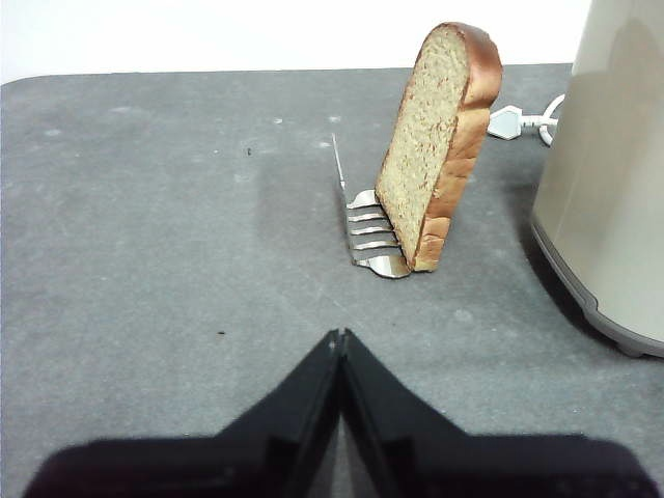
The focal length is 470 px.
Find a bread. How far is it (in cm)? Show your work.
Pixel: (452, 87)
Edges: (402, 249), (471, 27)
Size in pixels = √((471 − 402)² + (249 − 27)²) = 232 px
Physical size ≈ 14.2 cm
Distance = focal length × physical size ÷ size in pixels = 470 × 14.2 ÷ 232 = 28.8 cm
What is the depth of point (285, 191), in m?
0.408
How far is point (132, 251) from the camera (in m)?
0.336
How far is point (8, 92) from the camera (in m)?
0.615
